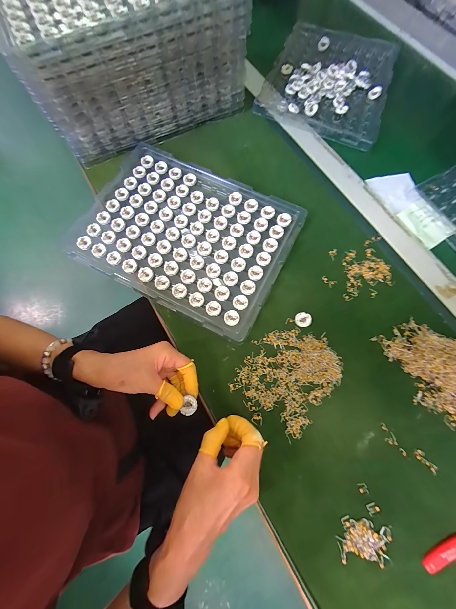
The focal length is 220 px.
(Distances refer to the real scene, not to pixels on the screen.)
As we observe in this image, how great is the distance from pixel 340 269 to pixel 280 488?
0.327 m

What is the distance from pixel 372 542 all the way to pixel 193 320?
1.173 feet

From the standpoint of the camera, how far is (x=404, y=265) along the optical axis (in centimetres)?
37.2

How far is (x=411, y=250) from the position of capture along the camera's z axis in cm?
38.0

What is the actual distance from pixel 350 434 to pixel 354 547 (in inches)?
4.76

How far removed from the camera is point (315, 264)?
374 mm

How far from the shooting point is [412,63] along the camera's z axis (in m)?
0.630

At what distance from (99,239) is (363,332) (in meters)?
0.458

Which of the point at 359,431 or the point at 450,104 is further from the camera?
the point at 450,104

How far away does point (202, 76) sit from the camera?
384mm

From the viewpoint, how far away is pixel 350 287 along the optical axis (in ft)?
1.176

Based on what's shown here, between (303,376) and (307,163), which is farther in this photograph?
(307,163)

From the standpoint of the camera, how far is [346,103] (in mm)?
470

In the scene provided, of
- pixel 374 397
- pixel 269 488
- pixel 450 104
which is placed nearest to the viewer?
pixel 269 488

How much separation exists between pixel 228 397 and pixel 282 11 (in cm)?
111.6

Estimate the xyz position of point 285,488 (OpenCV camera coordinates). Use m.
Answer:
(0.073, 0.235, 0.283)

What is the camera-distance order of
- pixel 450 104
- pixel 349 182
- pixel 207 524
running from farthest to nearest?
pixel 450 104, pixel 349 182, pixel 207 524

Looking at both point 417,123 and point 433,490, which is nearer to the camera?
point 433,490

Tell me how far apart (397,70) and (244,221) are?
29.73 inches

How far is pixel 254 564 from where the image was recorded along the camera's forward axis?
0.856 metres

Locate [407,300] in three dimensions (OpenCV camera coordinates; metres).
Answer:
(0.284, -0.006, 0.351)

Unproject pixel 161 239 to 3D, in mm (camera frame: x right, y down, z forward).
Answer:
(-113, -111, 380)

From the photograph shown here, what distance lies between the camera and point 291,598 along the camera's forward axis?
0.779 metres
